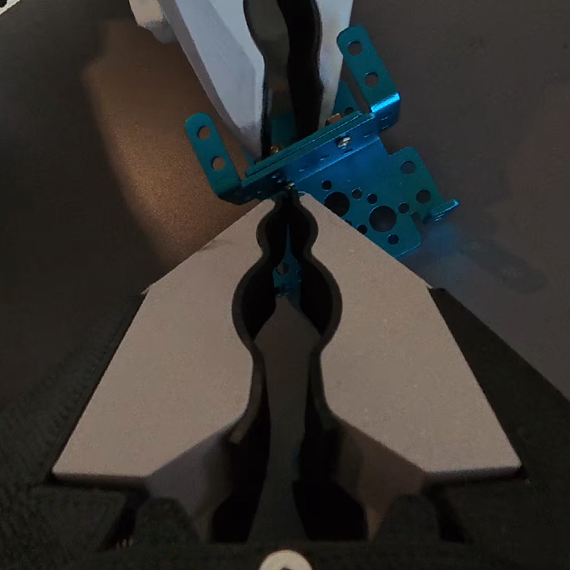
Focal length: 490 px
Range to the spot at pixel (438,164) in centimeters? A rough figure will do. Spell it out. Fifteen centimetres
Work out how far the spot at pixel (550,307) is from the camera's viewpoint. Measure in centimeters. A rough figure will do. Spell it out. Thirteen centimetres
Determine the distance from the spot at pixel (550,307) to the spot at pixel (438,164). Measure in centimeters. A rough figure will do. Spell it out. Five centimetres
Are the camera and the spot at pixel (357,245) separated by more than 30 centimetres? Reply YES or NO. NO
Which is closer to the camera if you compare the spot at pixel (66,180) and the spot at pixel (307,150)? The spot at pixel (307,150)
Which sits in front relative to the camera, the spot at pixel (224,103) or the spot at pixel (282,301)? The spot at pixel (224,103)
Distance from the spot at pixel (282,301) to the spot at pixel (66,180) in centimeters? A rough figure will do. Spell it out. Twelve centimetres
